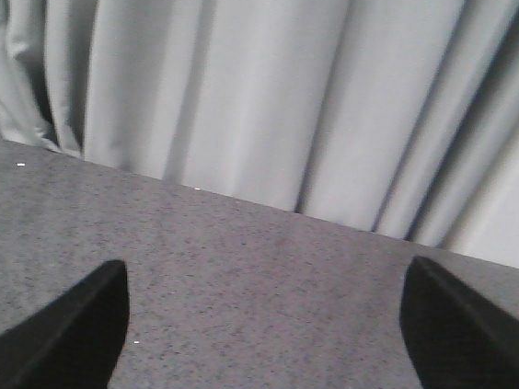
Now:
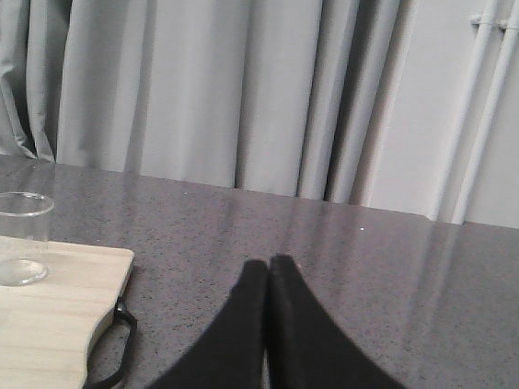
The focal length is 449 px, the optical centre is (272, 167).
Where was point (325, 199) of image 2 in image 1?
[409, 238]
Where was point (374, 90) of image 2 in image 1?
[512, 113]
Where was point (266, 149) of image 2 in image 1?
[344, 171]
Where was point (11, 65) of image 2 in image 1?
[25, 44]
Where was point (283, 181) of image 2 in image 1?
[361, 210]
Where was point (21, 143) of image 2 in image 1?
[42, 135]
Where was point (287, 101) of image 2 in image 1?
[383, 117]
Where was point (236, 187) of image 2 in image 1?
[298, 211]
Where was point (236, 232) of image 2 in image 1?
[293, 324]
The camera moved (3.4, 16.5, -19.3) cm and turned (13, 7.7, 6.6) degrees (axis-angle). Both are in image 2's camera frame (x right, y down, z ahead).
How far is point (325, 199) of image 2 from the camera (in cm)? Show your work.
In image 1: (409, 238)
Lens distortion: small
Corrected for the turn = (409, 238) rotated by (-13, -7.7, -6.6) degrees = (365, 330)
Disparity in y = 330 − 199 = 131 px
Pixels from centre = 330 − 167 = 163 px
Depth = (focal length × move down − pixels from centre × move ahead) / disparity = (449 × 16.5 − 163 × (-19.3)) / 131 = (7408.5 − (-3145.9)) / 131 = 10554.4 / 131 = 80.6 cm
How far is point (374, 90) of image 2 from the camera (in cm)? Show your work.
In image 1: (512, 113)
Lens distortion: small
Corrected for the turn = (512, 113) rotated by (-13, -7.7, -6.6) degrees = (436, 193)
Disparity in y = 193 − 90 = 103 px
Pixels from centre = 193 − 167 = 26 px
Depth = (focal length × move down − pixels from centre × move ahead) / disparity = (449 × 16.5 − 26 × (-19.3)) / 103 = (7408.5 − (-501.8)) / 103 = 7910.3 / 103 = 76.8 cm
